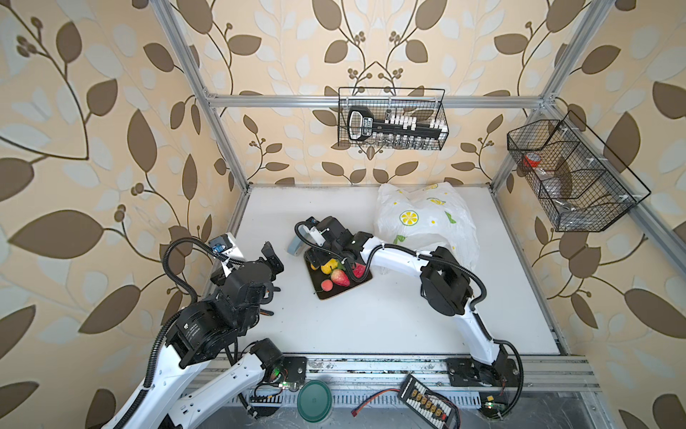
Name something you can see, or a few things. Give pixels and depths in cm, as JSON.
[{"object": "pink fake peach", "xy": [327, 285], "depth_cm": 88.4}, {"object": "red black cable", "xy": [371, 398], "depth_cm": 71.5}, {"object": "black tool set in basket", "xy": [362, 126], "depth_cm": 86.1}, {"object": "red cap plastic bottle", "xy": [549, 182], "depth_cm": 71.4}, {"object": "green round lid", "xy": [314, 400], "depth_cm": 62.5}, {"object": "black connector board", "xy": [423, 401], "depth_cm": 69.4}]
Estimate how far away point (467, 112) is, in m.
0.978
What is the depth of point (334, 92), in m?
0.916
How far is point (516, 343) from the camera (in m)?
0.693
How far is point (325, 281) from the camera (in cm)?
89.5
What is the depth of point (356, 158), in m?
1.141
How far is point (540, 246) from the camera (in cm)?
97.2
